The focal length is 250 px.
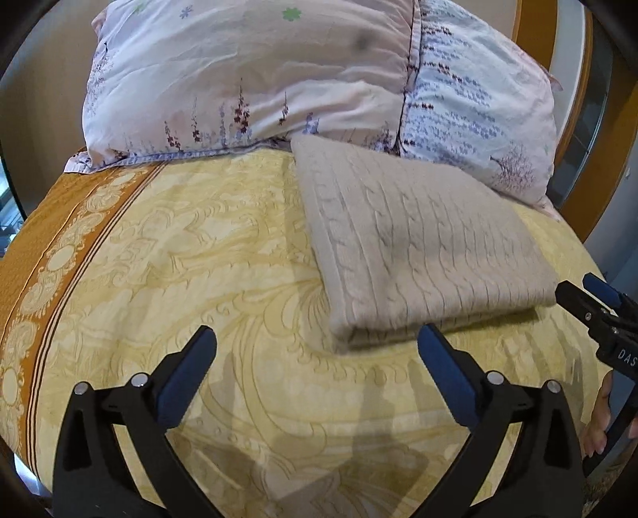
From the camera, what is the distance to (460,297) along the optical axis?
0.142m

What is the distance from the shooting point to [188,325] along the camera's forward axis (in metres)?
0.138

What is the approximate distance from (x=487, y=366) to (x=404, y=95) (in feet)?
1.281

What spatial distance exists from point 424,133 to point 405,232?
0.249 meters

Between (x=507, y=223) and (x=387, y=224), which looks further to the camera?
(x=507, y=223)

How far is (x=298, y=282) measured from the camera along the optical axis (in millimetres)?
175

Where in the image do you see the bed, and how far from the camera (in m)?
(180, 247), 0.183 m

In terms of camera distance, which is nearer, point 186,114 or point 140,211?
point 140,211

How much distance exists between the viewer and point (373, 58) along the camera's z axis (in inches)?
10.03

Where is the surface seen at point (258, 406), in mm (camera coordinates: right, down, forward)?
(-32, 78, 113)

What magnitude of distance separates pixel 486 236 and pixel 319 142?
0.185 m

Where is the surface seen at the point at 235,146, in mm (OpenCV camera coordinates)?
(-114, -158, 300)

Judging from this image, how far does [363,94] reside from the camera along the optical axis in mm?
280

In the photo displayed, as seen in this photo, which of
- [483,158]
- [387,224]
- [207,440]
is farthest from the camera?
[483,158]

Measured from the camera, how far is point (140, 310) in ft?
0.450

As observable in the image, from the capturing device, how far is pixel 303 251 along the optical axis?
0.198 meters

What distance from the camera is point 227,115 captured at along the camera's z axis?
0.256 meters

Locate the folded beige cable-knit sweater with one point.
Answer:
(422, 247)

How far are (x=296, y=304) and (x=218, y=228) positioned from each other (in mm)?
102
